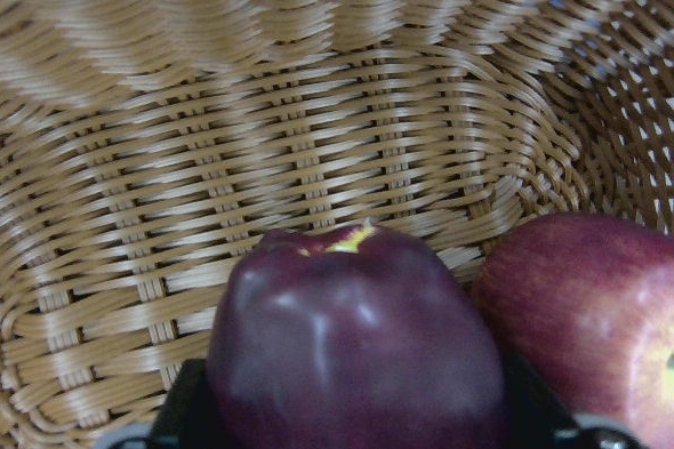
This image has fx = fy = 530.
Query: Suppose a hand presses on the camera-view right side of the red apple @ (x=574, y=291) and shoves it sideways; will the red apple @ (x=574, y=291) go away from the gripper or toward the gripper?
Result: toward the gripper
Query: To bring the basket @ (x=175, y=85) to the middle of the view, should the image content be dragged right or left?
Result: right
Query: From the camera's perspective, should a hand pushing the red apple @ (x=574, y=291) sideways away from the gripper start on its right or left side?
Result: left
